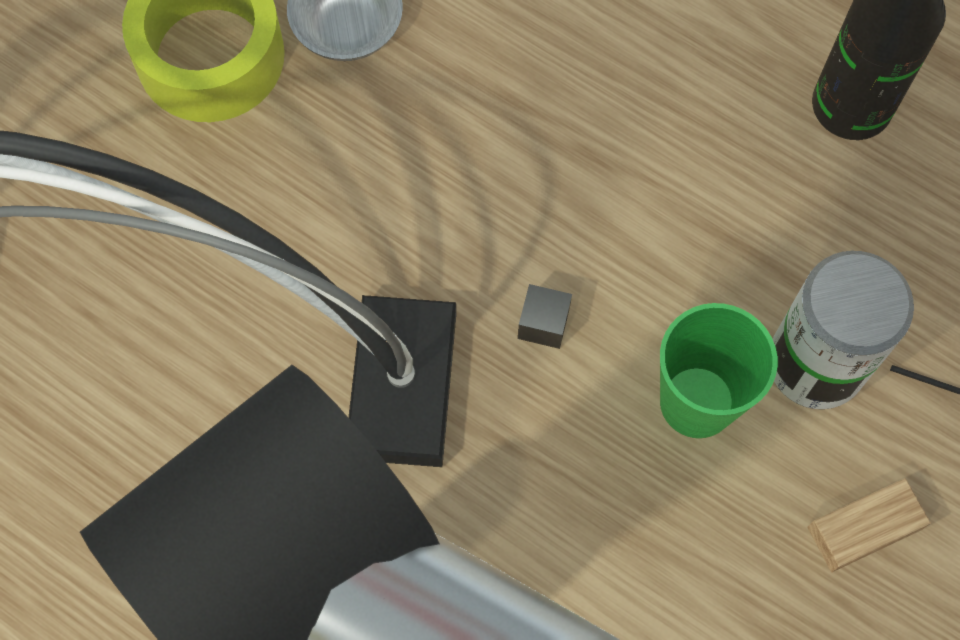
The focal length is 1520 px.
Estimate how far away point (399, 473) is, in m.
0.989
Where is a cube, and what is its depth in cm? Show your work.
Position in the image: (544, 316)
Edges: (537, 343), (550, 289)
Size in the image = sqrt((550 - 537)^2 + (343 - 289)^2) = 56 px
Physical size: about 3.7 cm
Depth = focal length * physical size / size in the image = 1520 * 3.7 / 56 = 100.4 cm
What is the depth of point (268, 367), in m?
1.013
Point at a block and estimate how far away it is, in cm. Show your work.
Position in the image: (868, 525)
Edges: (818, 548), (918, 501)
Size in the image = sqrt((918 - 818)^2 + (548 - 501)^2) = 110 px
Physical size: about 7.0 cm
Depth = focal length * physical size / size in the image = 1520 * 7.0 / 110 = 96.7 cm
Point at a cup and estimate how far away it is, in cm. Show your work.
Position in the image: (714, 368)
Edges: (719, 303), (719, 432)
Size in the image = 432 - 303 = 129 px
Physical size: about 8.3 cm
Depth = focal length * physical size / size in the image = 1520 * 8.3 / 129 = 97.8 cm
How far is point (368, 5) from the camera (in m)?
1.100
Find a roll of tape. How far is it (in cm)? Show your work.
Position in the image: (208, 86)
Edges: (132, 61), (283, 61)
Size in the image = 283 - 132 = 151 px
Physical size: about 10.4 cm
Depth = focal length * physical size / size in the image = 1520 * 10.4 / 151 = 104.7 cm
